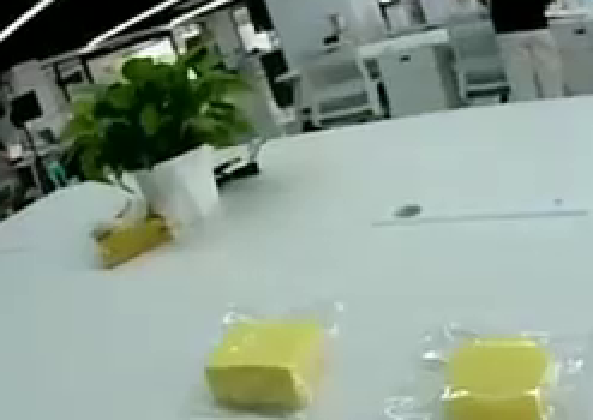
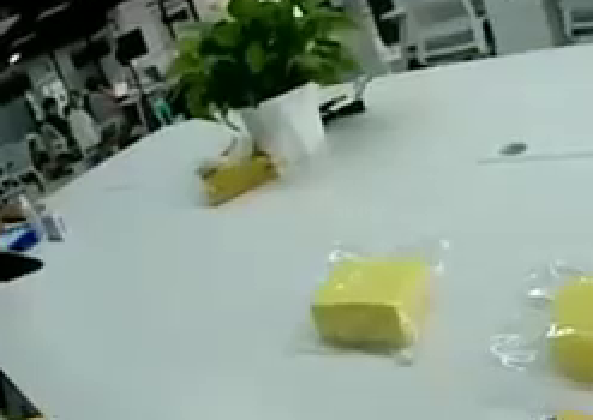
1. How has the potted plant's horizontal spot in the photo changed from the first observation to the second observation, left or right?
right
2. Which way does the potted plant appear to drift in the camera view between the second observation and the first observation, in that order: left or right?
left
